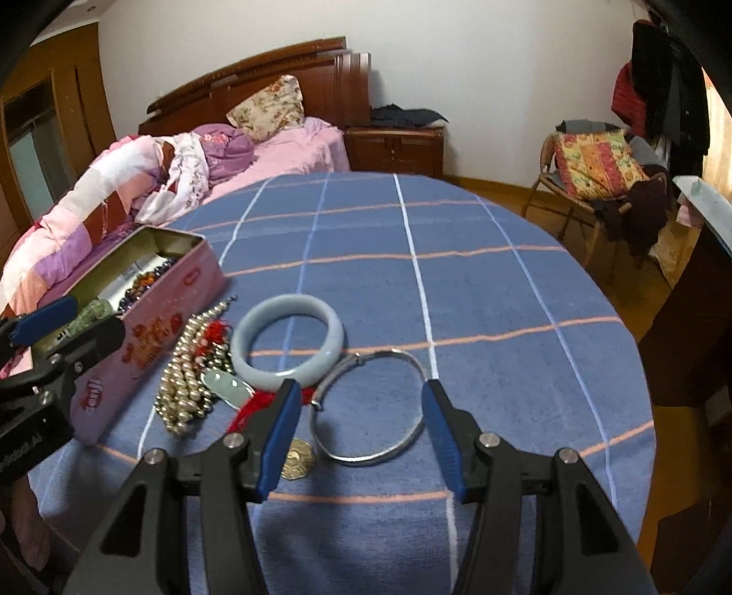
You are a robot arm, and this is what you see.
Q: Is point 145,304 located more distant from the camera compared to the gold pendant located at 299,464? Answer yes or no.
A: yes
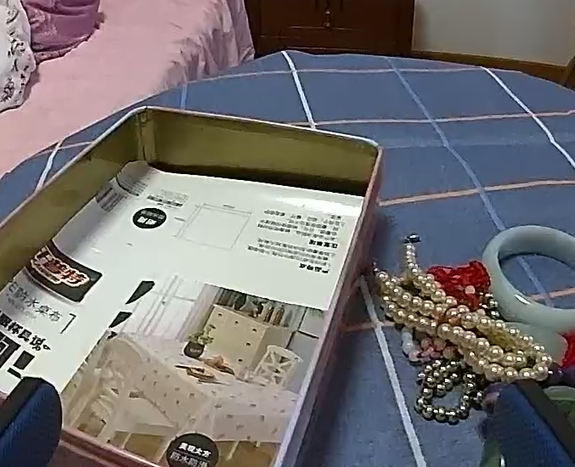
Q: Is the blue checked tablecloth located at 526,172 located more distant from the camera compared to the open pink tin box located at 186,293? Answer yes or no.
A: yes
